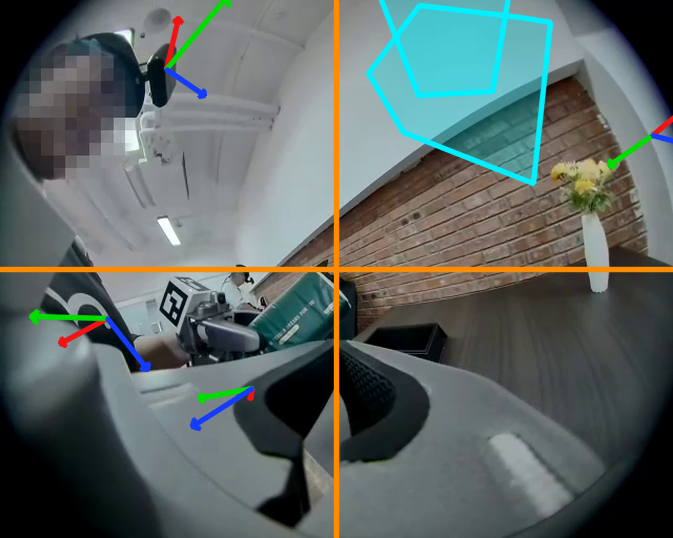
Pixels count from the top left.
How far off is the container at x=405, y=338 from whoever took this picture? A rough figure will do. 44 cm.
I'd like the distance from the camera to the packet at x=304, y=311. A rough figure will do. 18 cm.
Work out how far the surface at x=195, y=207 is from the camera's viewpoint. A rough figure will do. 228 cm.
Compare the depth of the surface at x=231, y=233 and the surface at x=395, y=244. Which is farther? The surface at x=231, y=233.
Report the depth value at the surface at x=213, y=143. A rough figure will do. 141 cm.
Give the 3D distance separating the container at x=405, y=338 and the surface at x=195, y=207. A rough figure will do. 367 cm.
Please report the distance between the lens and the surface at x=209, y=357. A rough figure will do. 16 cm.
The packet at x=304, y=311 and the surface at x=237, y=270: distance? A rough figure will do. 166 cm.
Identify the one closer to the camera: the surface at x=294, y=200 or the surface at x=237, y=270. The surface at x=294, y=200.
